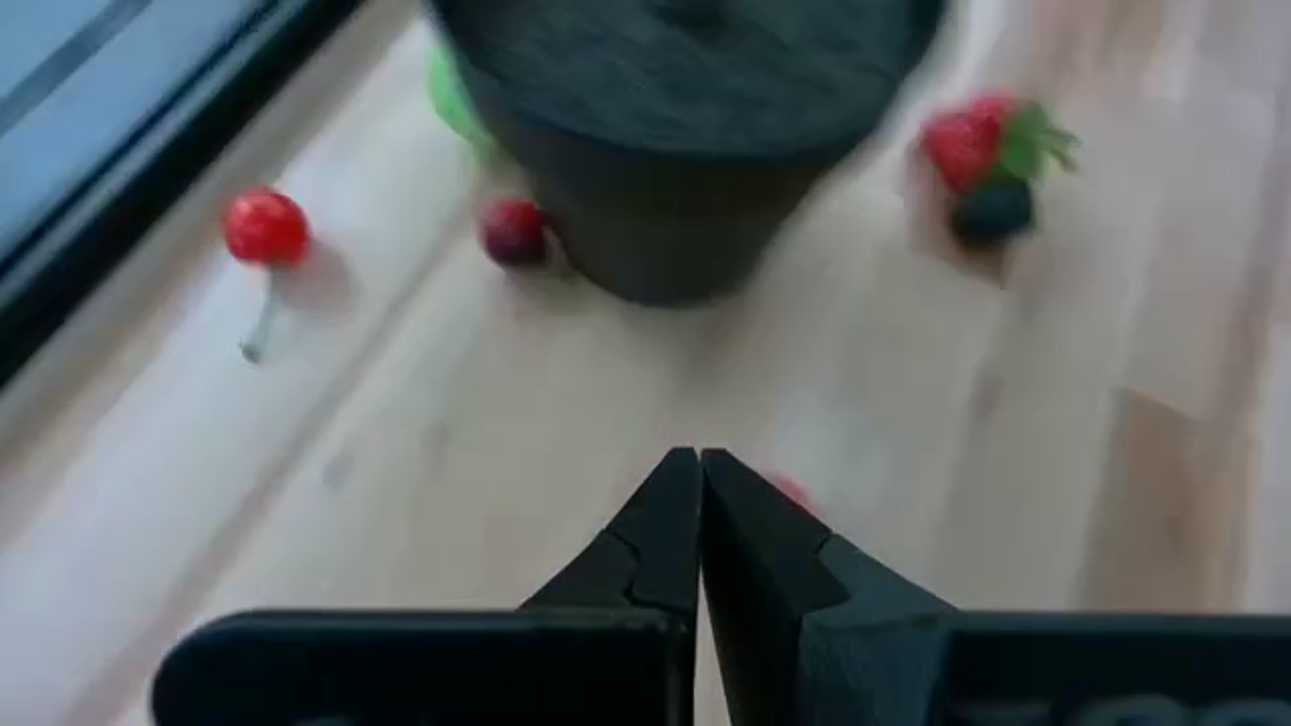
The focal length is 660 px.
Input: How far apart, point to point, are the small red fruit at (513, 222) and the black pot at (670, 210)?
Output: 8.6 cm
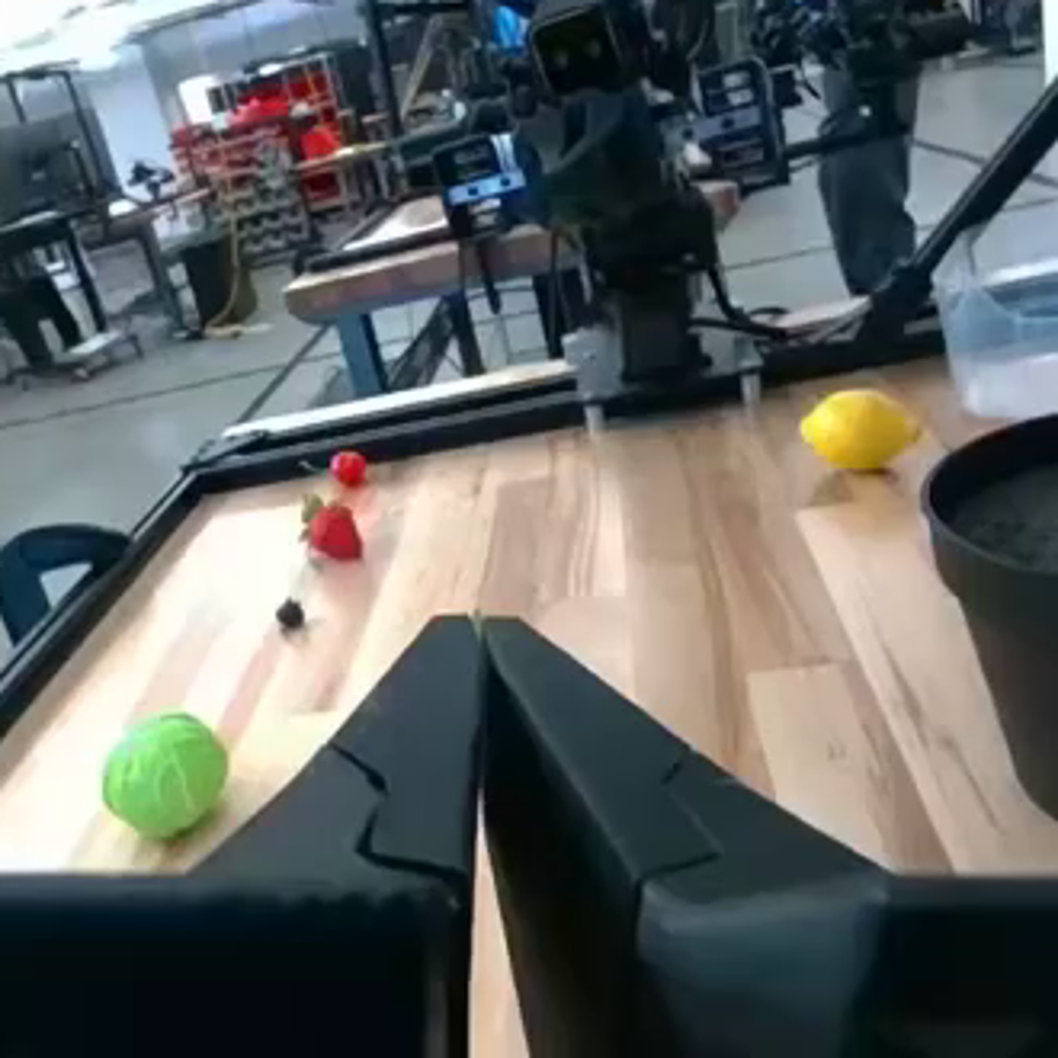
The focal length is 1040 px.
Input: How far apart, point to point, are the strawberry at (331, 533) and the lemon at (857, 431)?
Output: 29.3 cm
